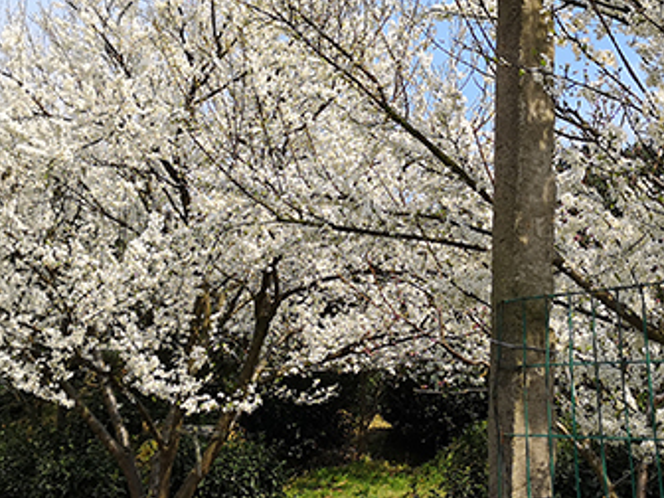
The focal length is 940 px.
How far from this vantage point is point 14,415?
1312 cm

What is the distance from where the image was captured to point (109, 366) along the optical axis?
7852 millimetres

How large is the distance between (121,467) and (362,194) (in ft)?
16.6

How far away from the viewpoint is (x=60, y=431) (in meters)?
10.3

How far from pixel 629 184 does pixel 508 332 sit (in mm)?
749

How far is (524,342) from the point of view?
274 cm

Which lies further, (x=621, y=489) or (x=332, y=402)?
(x=332, y=402)

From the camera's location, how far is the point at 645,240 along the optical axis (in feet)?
11.8

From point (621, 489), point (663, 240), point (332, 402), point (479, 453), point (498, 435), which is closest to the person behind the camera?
point (498, 435)

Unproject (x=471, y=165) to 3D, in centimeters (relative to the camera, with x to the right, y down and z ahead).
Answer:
(55, -34, 377)

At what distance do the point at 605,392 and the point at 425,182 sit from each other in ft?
4.07

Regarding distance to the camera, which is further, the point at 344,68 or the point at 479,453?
the point at 479,453

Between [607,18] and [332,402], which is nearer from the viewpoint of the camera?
[607,18]

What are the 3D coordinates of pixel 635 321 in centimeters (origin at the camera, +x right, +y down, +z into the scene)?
(101, 24, 319)

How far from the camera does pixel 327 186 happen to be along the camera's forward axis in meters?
4.35

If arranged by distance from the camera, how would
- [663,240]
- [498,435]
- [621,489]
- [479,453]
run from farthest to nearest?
[479,453] > [621,489] > [663,240] > [498,435]

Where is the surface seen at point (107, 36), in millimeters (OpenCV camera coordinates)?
(-1960, -1858, 8136)

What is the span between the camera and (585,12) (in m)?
3.14

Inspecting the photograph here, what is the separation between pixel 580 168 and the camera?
3.53 metres

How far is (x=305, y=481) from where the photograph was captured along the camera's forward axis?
10659 millimetres

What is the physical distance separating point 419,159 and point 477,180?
10.5 inches

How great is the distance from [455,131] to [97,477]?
6.04 m

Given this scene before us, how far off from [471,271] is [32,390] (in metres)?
4.34
